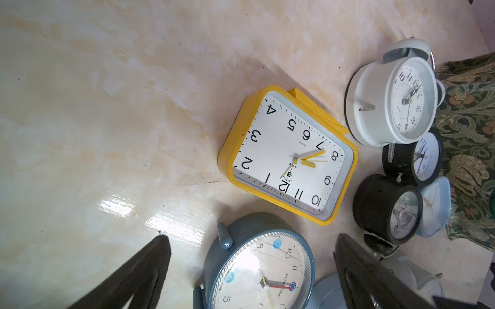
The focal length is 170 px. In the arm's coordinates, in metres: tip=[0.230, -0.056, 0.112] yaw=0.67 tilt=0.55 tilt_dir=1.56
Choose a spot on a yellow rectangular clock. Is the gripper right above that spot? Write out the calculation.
Yellow rectangular clock: pixel (287, 157)
Spot straight below the gripper: (216, 192)
Offset right in the image ≈ 0.076 m
Offset up in the image ≈ 0.036 m
Image right, in the arm's axes = (cos(yaw), sin(yaw)) = (cos(0.67), sin(0.67)) = (0.784, 0.621)
Image up, in the arm's axes = (-sin(yaw), cos(yaw)) = (-0.621, 0.784)
Move = offset right × image right + offset up × image up = 0.076 × (0.784, 0.621) + 0.036 × (-0.621, 0.784) = (0.037, 0.075) m
New position = tip + move = (0.230, -0.056) + (0.037, 0.075) = (0.267, 0.019) m
Length of the move = √(0.037² + 0.075²) = 0.084 m
Lined up (within 0.02 m)? 0.084 ≥ 0.02, so no
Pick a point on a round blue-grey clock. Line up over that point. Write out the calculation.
Round blue-grey clock: pixel (258, 273)
Spot straight below the gripper: (216, 192)
Offset right in the image ≈ 0.037 m
Offset up in the image ≈ -0.075 m
Image right, in the arm's axes = (cos(yaw), sin(yaw)) = (cos(0.67), sin(0.67)) = (0.784, 0.621)
Image up, in the arm's axes = (-sin(yaw), cos(yaw)) = (-0.621, 0.784)
Move = offset right × image right + offset up × image up = 0.037 × (0.784, 0.621) + (-0.075) × (-0.621, 0.784) = (0.076, -0.036) m
New position = tip + move = (0.230, -0.056) + (0.076, -0.036) = (0.306, -0.092) m
Length of the move = √(0.076² + (-0.036)²) = 0.084 m
Lined up to begin with (within 0.02 m)? 0.084 ≥ 0.02, so no
